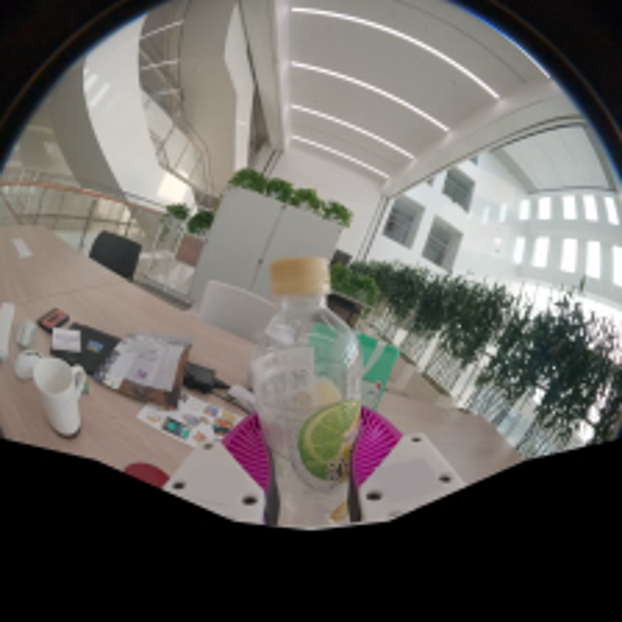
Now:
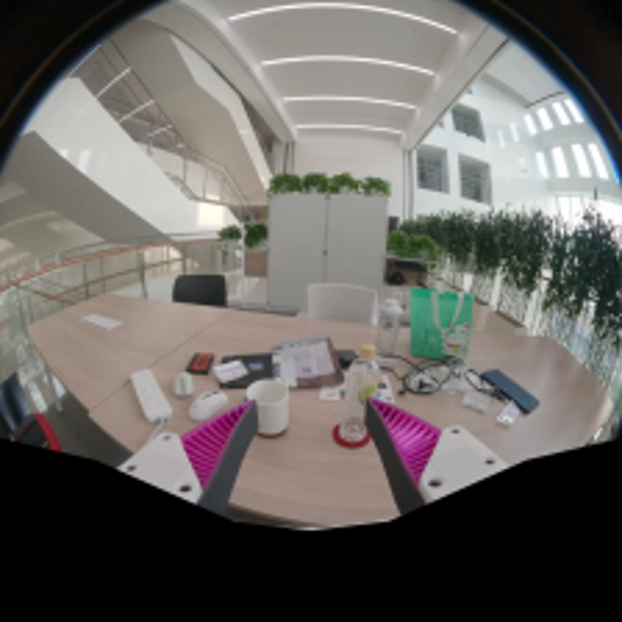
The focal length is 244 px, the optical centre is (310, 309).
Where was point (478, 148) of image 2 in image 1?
[458, 216]
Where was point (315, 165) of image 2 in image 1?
[289, 176]
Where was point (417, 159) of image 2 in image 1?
[392, 208]
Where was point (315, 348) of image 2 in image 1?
[167, 351]
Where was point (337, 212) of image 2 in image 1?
[287, 225]
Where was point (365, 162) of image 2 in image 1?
[339, 192]
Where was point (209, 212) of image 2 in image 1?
[172, 186]
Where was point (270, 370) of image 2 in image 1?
[104, 358]
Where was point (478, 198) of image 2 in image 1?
[438, 262]
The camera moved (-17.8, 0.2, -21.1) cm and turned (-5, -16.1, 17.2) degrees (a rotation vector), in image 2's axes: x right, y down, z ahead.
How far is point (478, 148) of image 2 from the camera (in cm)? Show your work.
In image 1: (458, 216)
Lens distortion: too large to triangulate
Depth ≈ 459.5 cm
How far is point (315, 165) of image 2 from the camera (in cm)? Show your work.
In image 1: (289, 176)
Lens distortion: too large to triangulate
Depth ≈ 773.8 cm
